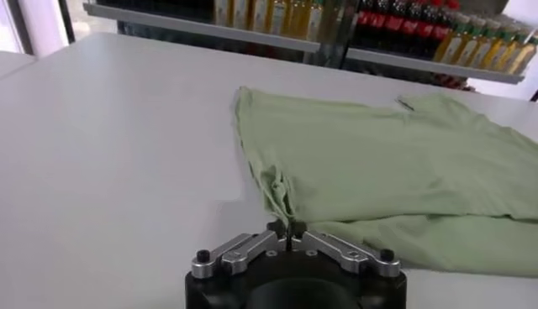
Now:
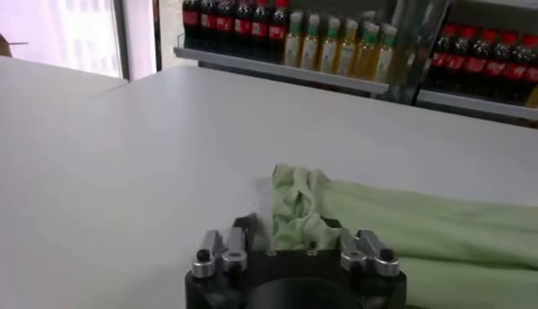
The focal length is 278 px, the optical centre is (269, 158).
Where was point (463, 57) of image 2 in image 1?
[384, 15]
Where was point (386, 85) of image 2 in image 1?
[318, 43]
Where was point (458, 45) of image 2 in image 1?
[380, 4]
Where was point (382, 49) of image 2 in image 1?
[313, 6]
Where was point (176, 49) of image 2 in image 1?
[86, 5]
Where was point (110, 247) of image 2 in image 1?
[57, 243]
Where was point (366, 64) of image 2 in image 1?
[298, 22]
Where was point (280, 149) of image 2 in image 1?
[218, 123]
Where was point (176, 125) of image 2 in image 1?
[104, 105]
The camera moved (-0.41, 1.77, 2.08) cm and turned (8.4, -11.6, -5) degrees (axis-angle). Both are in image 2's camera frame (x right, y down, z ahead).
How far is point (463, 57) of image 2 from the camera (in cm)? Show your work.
Same point in image 1: (384, 15)
Lens distortion: small
Without the rotation = (384, 15) rotated by (-8.4, 11.6, 5) degrees = (458, 64)
Parallax in y = 64 - 57 = 7 px, too small to triangulate
Depth by eye: about 103.1 cm
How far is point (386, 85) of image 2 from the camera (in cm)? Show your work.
Same point in image 1: (318, 43)
Lens distortion: small
Without the rotation = (318, 43) rotated by (-8.4, 11.6, 5) degrees = (384, 90)
Parallax in y = 90 - 85 = 5 px, too small to triangulate
Depth by eye: about 108.4 cm
